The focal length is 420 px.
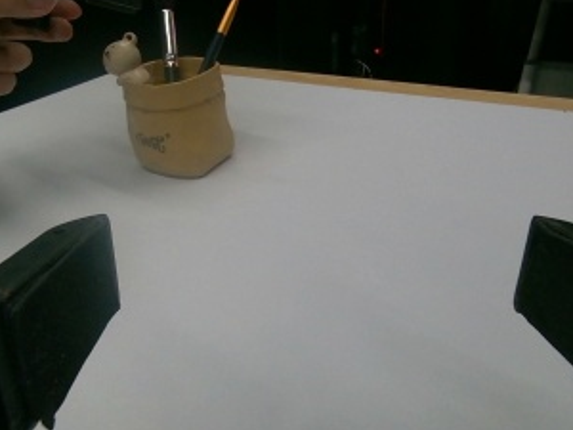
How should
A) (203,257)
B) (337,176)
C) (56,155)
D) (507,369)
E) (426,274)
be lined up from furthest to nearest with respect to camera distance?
(56,155)
(337,176)
(203,257)
(426,274)
(507,369)

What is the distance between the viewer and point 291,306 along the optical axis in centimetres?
20.7

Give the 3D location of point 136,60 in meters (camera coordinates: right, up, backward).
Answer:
(-0.110, 0.114, -0.301)

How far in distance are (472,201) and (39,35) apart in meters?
0.314

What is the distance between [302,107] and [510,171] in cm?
21.4

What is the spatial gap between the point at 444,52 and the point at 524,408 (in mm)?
1680

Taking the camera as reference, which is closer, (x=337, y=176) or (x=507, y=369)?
(x=507, y=369)

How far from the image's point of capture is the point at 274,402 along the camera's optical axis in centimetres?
16.6

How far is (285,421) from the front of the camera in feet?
0.521

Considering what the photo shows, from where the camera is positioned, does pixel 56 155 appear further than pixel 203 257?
Yes

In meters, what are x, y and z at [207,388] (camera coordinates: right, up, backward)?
(-0.033, -0.073, -0.173)

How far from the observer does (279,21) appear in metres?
1.422

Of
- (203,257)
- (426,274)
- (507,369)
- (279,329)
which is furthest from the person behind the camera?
(203,257)

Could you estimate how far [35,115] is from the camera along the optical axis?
493 mm

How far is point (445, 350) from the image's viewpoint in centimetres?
17.9

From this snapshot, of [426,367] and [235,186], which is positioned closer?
[426,367]

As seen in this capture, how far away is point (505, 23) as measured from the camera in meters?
1.484

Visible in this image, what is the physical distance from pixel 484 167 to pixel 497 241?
8.7cm

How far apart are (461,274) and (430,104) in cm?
24.4

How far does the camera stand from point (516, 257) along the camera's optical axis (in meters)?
0.222

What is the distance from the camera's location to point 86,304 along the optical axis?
0.076 metres

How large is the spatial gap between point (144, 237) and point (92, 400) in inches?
4.51

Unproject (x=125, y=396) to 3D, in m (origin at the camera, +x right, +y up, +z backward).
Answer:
(-0.068, -0.077, -0.174)
